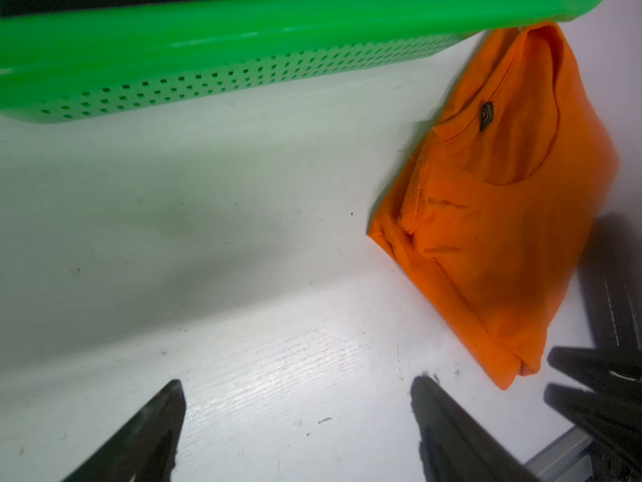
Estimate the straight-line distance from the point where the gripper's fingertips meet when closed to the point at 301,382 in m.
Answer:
0.092

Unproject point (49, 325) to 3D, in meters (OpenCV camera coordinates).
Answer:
(-0.134, 0.039, 0.125)

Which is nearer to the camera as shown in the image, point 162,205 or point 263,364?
point 162,205

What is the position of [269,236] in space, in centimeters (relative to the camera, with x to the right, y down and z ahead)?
(-3.3, -0.3, 17.1)

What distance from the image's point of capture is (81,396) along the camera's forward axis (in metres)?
0.129

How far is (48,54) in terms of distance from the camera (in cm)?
5.7

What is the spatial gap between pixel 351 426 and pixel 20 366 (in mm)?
192

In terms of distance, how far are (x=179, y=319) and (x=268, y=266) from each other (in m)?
0.058

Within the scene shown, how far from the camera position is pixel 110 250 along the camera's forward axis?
136mm

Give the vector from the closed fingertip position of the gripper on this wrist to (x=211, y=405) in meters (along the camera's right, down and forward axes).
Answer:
(-0.058, 0.041, 0.061)

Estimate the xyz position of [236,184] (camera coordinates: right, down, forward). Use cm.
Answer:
(-5.3, -3.2, 16.3)

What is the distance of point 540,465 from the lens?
27.7 cm

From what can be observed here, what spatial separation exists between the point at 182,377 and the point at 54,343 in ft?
0.208

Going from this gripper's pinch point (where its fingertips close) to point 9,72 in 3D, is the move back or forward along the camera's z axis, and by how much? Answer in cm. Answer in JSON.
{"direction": "back", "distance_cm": 4.1}

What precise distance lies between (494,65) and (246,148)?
24.2 centimetres

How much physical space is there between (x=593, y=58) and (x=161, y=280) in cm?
49.2

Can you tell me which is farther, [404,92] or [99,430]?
[404,92]

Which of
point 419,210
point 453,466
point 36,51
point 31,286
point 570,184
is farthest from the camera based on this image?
point 570,184

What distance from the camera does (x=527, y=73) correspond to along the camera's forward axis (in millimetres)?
277

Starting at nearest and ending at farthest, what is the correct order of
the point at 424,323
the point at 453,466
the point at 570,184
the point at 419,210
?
the point at 453,466
the point at 419,210
the point at 424,323
the point at 570,184

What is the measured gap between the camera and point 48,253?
12.5 cm

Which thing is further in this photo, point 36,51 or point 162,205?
point 162,205

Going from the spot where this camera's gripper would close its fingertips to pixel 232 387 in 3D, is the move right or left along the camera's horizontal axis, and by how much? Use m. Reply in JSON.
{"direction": "left", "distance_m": 0.047}

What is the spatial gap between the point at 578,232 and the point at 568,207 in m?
0.029

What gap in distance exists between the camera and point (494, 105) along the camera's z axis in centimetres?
25.7

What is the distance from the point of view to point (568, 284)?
0.982 feet

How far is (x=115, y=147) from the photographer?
0.138 meters
